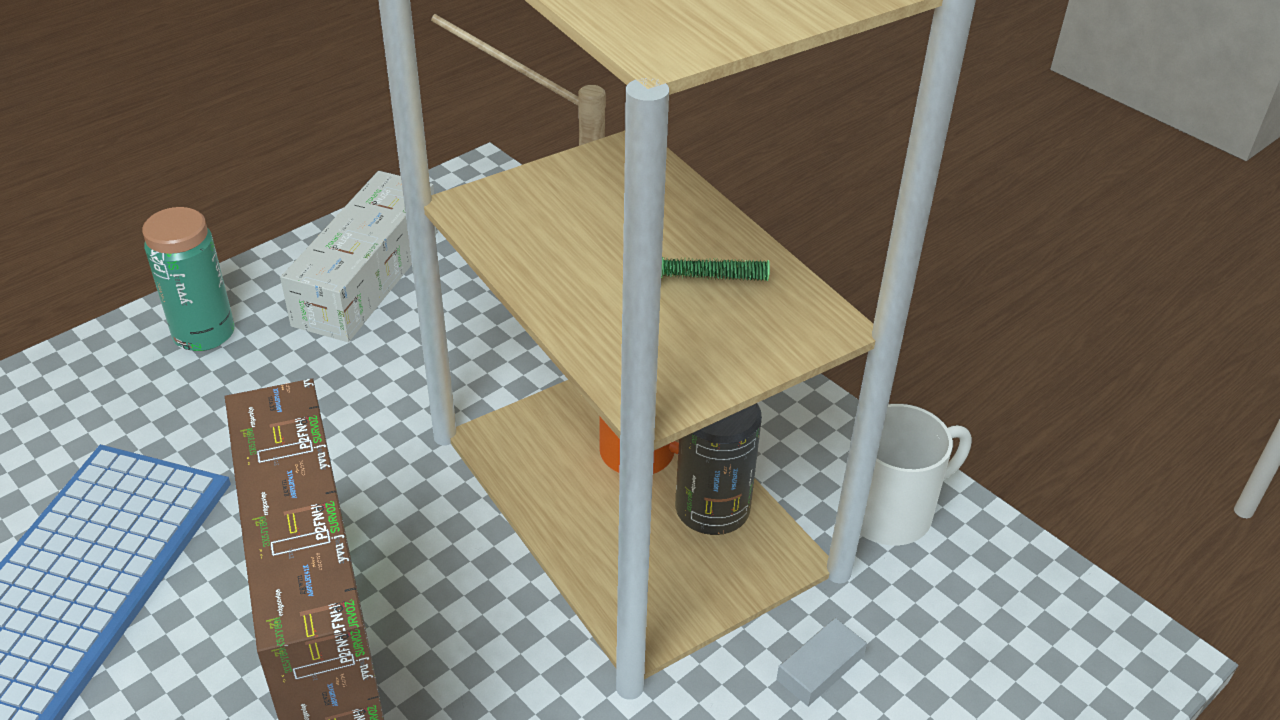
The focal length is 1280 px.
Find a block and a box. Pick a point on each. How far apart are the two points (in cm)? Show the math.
Block: pixel (821, 661), depth ~ 99.2 cm
Box: pixel (351, 262), depth ~ 127.0 cm
Gap across the image ~ 54.0 cm
Depth gap = 127.0 - 99.2 = 27.8 cm
Straight-line distance = sqrt(gap across the image**2 + depth gap**2) = sqrt(54.0**2 + 27.8**2) = 60.7 cm
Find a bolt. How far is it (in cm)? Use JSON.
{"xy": [717, 269], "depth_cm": 92.5}
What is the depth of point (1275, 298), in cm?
235.4
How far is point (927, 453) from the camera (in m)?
1.115
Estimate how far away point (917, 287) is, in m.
2.354
